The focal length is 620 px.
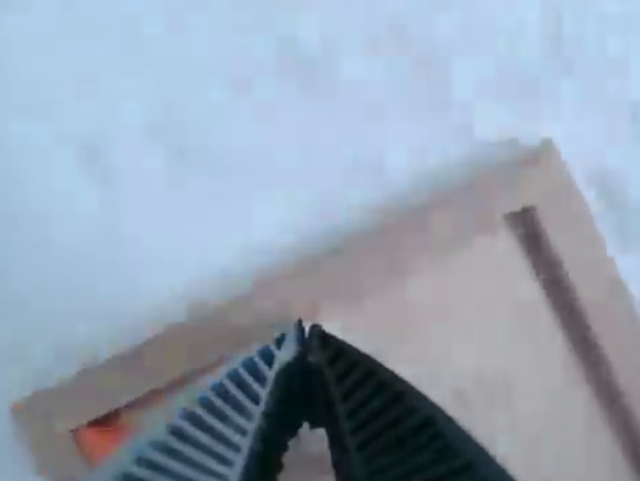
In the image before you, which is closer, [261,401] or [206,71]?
[261,401]

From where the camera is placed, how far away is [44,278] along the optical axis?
134 mm

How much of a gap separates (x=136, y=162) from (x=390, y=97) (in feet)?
0.18

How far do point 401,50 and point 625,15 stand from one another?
0.05 m

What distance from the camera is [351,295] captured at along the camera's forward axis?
0.13 m

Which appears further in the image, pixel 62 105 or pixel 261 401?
pixel 62 105

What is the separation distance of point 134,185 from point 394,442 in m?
0.08

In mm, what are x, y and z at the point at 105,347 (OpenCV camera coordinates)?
(-46, 23, 135)

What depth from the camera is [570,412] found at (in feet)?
0.44

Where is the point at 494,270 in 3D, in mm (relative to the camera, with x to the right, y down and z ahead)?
(37, 6, 132)

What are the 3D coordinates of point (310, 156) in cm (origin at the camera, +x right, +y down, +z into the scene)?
(-0.2, -1.8, 13.2)

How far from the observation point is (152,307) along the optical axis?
5.30 inches

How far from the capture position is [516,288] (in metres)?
0.13

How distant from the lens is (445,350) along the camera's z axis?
0.13 metres

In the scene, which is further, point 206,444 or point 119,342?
point 119,342

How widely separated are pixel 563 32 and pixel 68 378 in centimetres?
12.8

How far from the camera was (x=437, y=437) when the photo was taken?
0.311ft

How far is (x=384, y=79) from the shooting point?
13.1 centimetres

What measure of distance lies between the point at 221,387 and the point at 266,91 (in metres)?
0.06

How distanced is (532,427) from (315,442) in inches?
1.85

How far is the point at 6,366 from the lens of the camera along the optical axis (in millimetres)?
136
